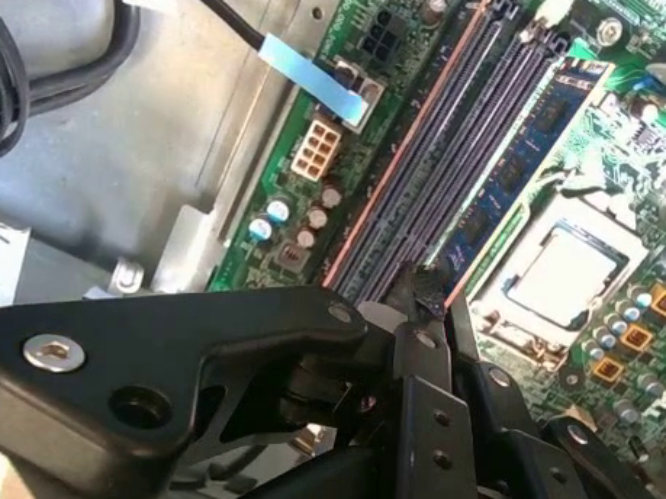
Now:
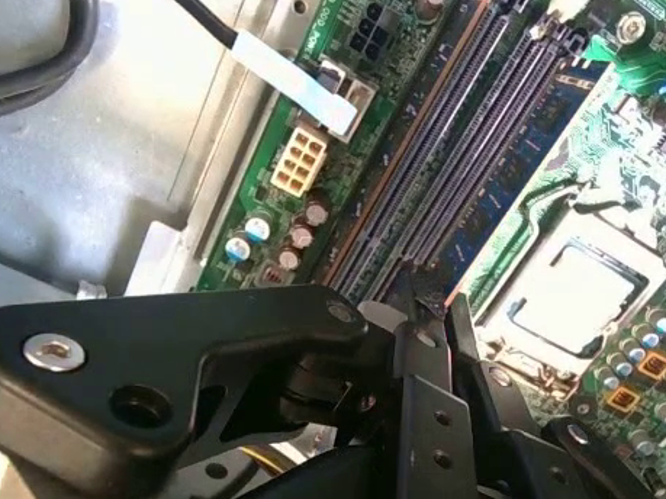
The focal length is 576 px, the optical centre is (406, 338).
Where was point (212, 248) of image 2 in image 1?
[236, 229]
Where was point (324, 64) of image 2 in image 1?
[339, 64]
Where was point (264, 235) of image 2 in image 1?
[284, 217]
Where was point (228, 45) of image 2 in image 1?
[255, 47]
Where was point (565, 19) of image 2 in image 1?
[550, 25]
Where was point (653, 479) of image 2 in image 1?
[637, 446]
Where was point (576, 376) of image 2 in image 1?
[565, 348]
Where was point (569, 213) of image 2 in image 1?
[557, 197]
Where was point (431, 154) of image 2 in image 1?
[433, 144]
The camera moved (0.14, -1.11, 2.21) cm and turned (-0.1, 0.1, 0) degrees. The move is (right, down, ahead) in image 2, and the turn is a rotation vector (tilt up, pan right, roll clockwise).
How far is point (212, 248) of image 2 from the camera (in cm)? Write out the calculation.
Same point in image 1: (236, 229)
Lens distortion: small
Without the rotation = (236, 229) rotated by (0.1, -0.1, 0) degrees = (235, 228)
Shift in x = 235 - 212 = 23 px
Pixels from centre = 235 - 406 = -171 px
Depth = (focal length * move right - pixels from centre * move ahead) / shift = (576 * 0.14 - (-171) * 2.21) / 23 = (80.64 - (-377.91)) / 23 = 458.55 / 23 = 19.9 cm
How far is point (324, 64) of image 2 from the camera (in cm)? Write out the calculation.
Same point in image 1: (339, 64)
Lens distortion: small
Without the rotation = (339, 64) rotated by (0.1, -0.1, 0) degrees = (338, 63)
Shift in x = 338 - 324 = 14 px
Pixels from centre = 338 - 406 = -68 px
Depth = (focal length * move right - pixels from centre * move ahead) / shift = (576 * 0.14 - (-68) * 2.21) / 14 = (80.64 - (-150.28)) / 14 = 230.92 / 14 = 16.5 cm
